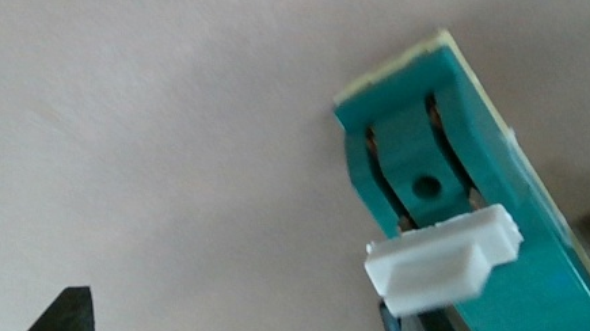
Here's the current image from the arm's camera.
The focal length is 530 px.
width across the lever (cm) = 2
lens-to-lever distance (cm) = 14
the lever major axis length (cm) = 4
